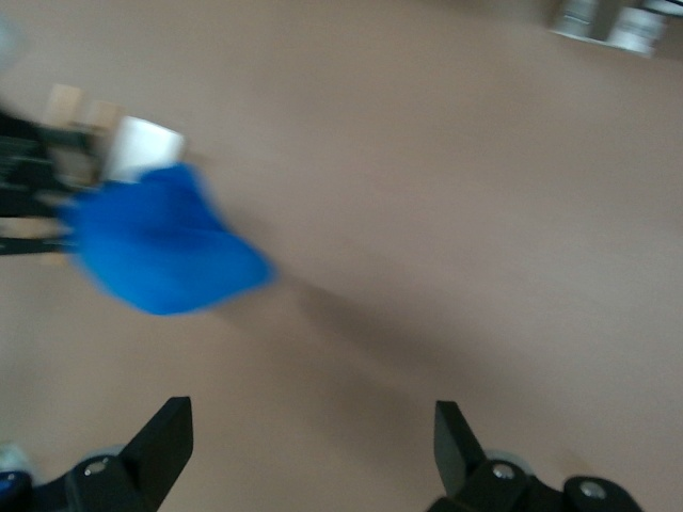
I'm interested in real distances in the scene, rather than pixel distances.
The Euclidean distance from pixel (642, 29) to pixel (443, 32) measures 20.6 centimetres.
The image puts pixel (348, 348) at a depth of 50.6 centimetres.
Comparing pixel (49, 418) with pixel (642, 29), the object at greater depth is pixel (49, 418).
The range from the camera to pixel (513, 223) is 45.2 centimetres.
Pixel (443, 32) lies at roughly 50.2 centimetres from the camera.
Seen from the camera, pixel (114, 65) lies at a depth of 70.7 centimetres.
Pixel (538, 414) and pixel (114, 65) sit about 82.6 centimetres from each other.
